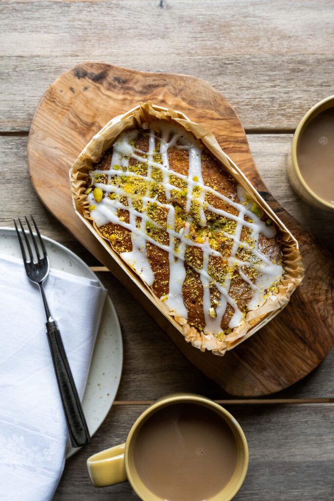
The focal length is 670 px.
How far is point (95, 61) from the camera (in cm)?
55.5
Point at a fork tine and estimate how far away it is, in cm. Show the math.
Location: (33, 238)
Endpoints: (25, 216), (38, 260)
Apparent span = sqrt((38 - 25)^2 + (260 - 216)^2) = 46 px
Real span: about 3.8 cm
Distance from the camera = focal length * real span / apparent span = 670 * 3.8 / 46 = 55.3 cm
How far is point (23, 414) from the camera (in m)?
0.546
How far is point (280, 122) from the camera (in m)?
0.576
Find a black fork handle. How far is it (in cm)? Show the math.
Location: (67, 389)
Endpoints: (49, 320), (81, 445)
Apparent span = sqrt((81 - 49)^2 + (445 - 320)^2) = 129 px
Real span: about 10.5 cm
Distance from the camera = focal length * real span / apparent span = 670 * 10.5 / 129 = 54.5 cm
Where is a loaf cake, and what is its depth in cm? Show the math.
Location: (186, 231)
Endpoints: (116, 137), (256, 324)
Apparent span = sqrt((256 - 116)^2 + (324 - 137)^2) = 234 px
Real span: about 18.8 cm
Distance from the camera = focal length * real span / apparent span = 670 * 18.8 / 234 = 53.8 cm
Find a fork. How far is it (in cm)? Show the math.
Location: (54, 338)
Endpoints: (26, 216), (80, 446)
Apparent span = sqrt((80 - 26)^2 + (446 - 216)^2) = 236 px
Real span: about 19.2 cm
Distance from the camera = focal length * real span / apparent span = 670 * 19.2 / 236 = 54.5 cm
